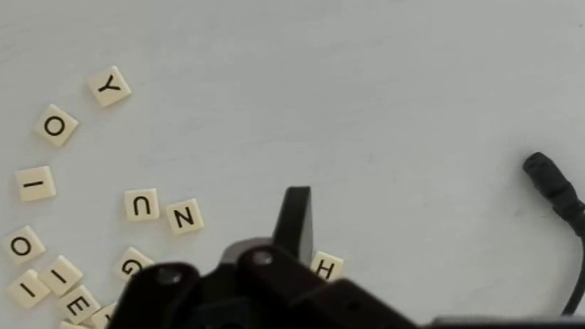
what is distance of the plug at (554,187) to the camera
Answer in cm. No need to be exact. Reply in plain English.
In camera coordinates, the plug at (554,187) has a depth of 30 centimeters.
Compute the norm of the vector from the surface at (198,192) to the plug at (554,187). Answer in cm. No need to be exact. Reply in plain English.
The distance separating the surface at (198,192) and the plug at (554,187) is roughly 22 centimeters.
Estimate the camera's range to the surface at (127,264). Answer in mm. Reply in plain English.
The surface at (127,264) sits 335 millimeters from the camera.
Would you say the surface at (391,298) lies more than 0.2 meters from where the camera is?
Yes.
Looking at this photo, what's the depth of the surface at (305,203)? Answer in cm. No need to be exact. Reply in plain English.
In camera coordinates, the surface at (305,203) has a depth of 14 centimeters.
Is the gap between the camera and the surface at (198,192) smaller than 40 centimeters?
Yes.
